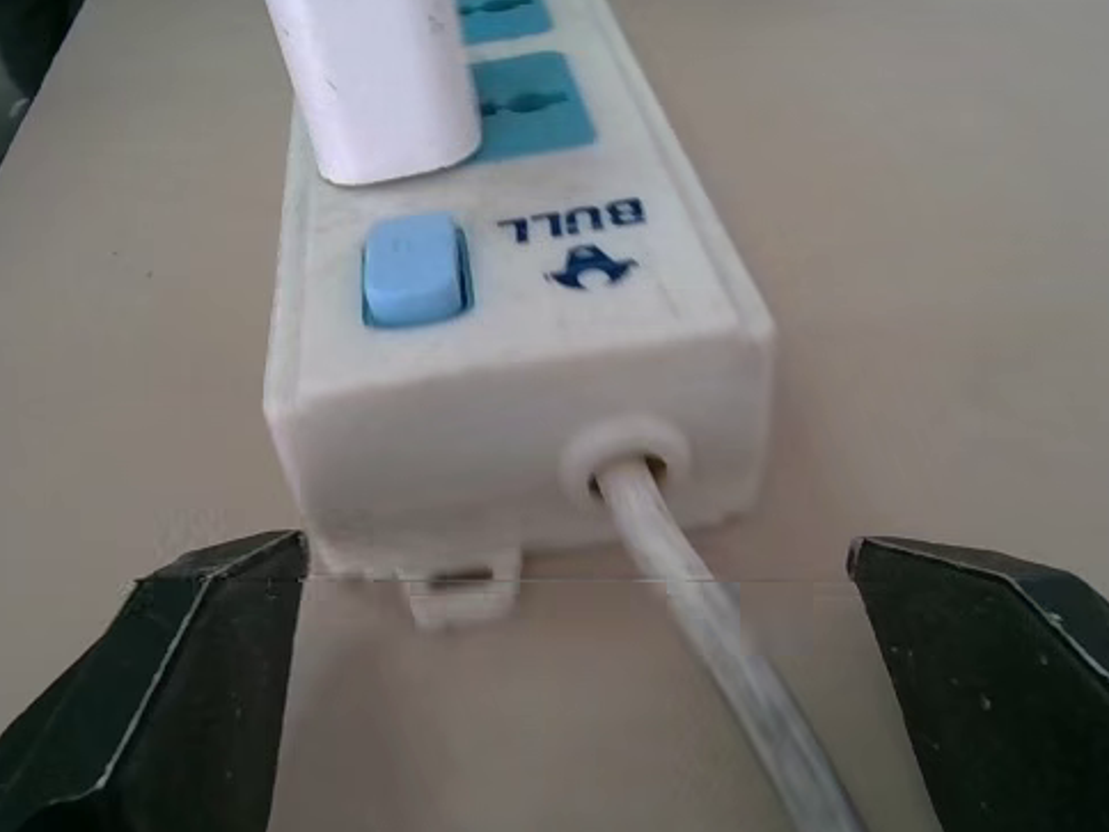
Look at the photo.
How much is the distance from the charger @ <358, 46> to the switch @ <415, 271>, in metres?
Best guess: 0.03 metres.
